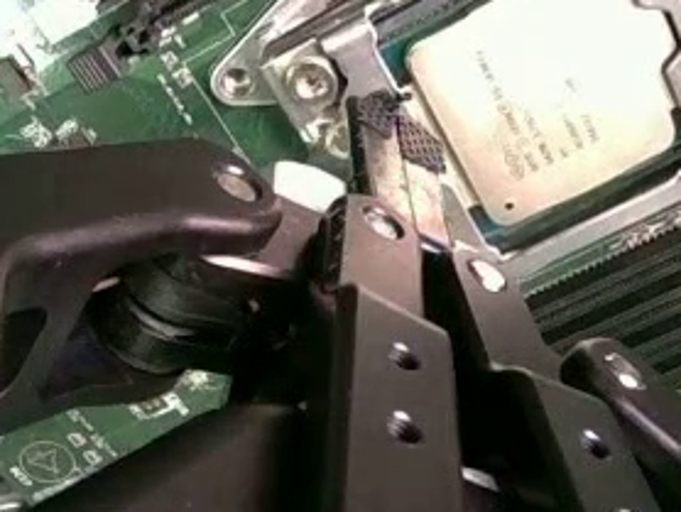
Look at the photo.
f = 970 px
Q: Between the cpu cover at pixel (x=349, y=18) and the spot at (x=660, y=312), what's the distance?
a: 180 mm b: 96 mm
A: b: 96 mm
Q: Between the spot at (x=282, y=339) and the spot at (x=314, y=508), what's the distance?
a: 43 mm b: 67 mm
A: a: 43 mm
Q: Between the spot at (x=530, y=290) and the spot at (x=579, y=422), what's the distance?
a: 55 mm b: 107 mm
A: b: 107 mm
